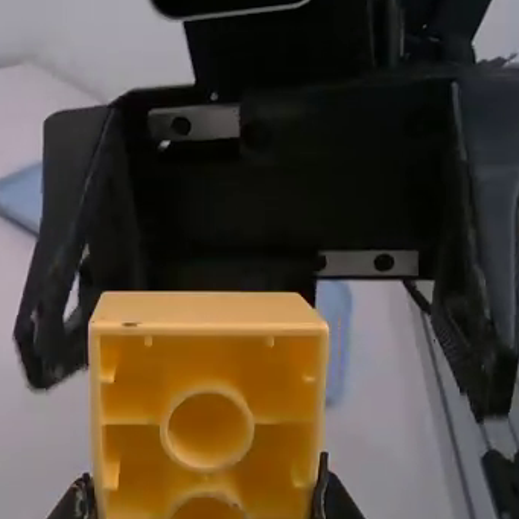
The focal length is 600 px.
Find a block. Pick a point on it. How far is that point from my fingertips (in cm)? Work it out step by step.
Where the fingertips would meet: at (183, 512), depth ≈ 9.5 cm
Block: at (206, 381), depth ≈ 8.1 cm
Forward = object depth − fingertip depth = 8.1 − 9.5 = -1.4 cm
Right of the fingertips ≈ 0.3 cm
Down from the fingertips ≈ -2.3 cm
Total distance = √(forward² + right² + down²) = √((-1.4)² + 0.3² + (-2.3)²) = 2.7 cm
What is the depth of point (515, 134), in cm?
12.0
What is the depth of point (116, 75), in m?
0.890
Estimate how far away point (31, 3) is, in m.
0.859
